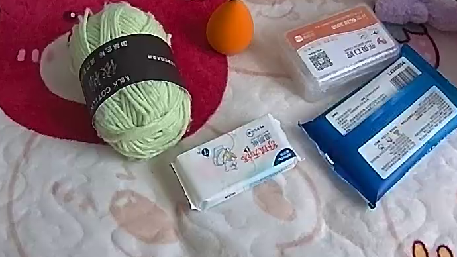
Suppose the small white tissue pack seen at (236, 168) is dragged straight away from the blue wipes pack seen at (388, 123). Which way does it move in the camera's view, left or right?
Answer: Left.
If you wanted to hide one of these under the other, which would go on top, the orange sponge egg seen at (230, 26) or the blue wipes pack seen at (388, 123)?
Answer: The blue wipes pack.
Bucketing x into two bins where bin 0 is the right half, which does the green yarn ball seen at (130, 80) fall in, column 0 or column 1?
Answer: Column 1.
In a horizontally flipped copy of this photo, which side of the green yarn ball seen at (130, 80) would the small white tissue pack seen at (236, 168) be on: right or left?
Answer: Left.
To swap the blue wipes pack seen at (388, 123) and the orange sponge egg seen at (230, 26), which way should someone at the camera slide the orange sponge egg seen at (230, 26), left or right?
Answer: Right.
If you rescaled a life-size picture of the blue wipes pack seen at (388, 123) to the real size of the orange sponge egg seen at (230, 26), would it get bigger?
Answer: No.
